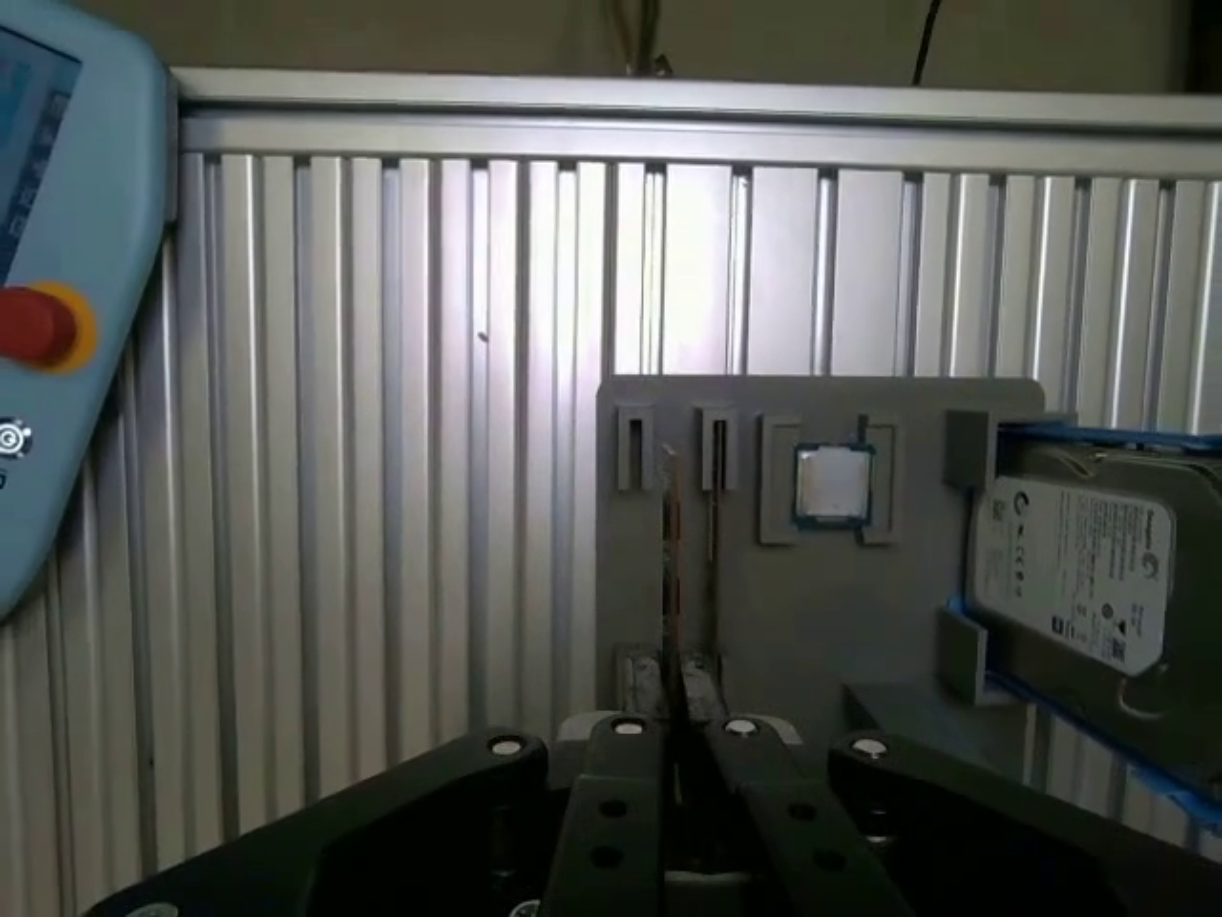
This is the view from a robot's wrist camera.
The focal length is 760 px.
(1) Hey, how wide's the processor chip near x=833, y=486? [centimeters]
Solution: 3.3
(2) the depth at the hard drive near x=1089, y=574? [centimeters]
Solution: 26.1
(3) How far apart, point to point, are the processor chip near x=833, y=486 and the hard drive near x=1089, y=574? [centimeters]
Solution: 10.3
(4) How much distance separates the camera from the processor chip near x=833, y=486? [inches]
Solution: 13.0
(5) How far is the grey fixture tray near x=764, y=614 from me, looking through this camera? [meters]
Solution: 0.346
